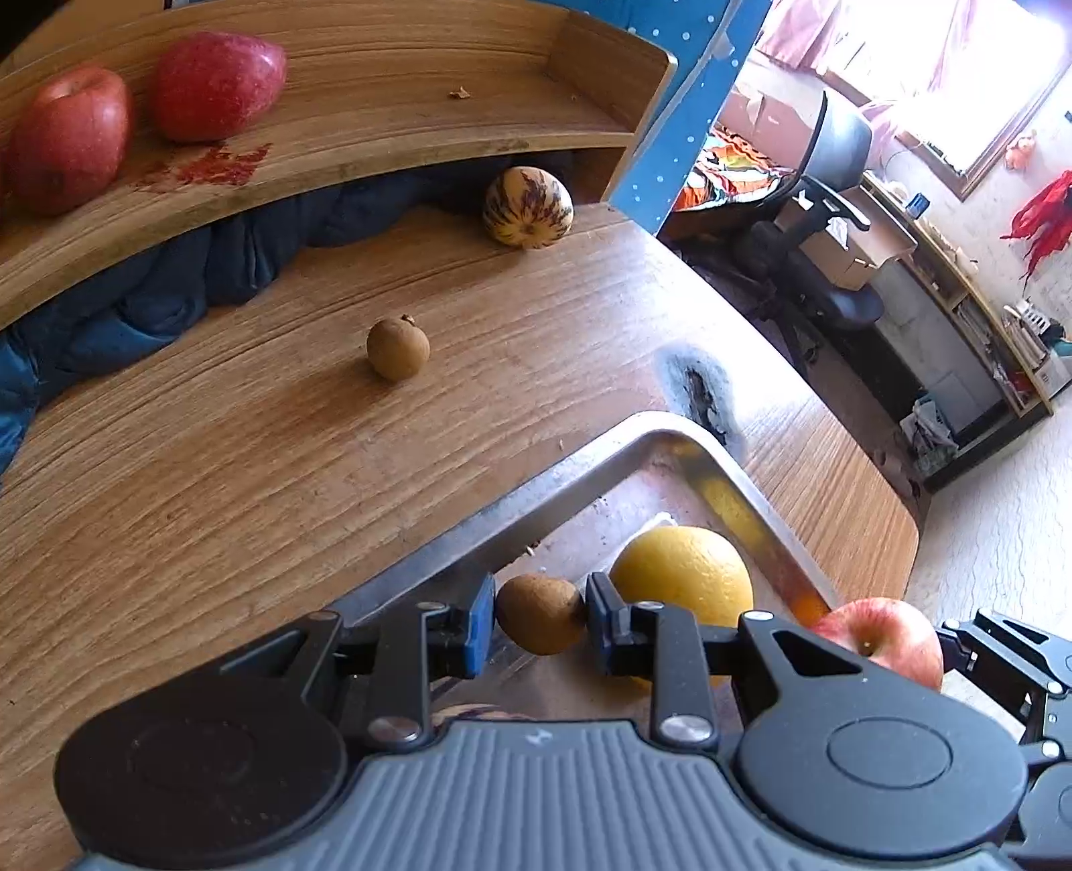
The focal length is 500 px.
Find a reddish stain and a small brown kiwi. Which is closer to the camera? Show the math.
Reddish stain: at (218, 167), depth ≈ 15.6 cm
Small brown kiwi: at (396, 346), depth ≈ 19.8 cm
Compare the depths: 15.6 < 19.8
Closer to the camera: reddish stain
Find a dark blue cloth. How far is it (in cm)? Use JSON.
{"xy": [135, 307], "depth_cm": 16.0}
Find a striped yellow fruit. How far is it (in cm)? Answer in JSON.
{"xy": [526, 204], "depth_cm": 25.3}
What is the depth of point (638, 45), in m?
0.254
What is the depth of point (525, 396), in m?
0.234
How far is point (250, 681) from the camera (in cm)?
6.4
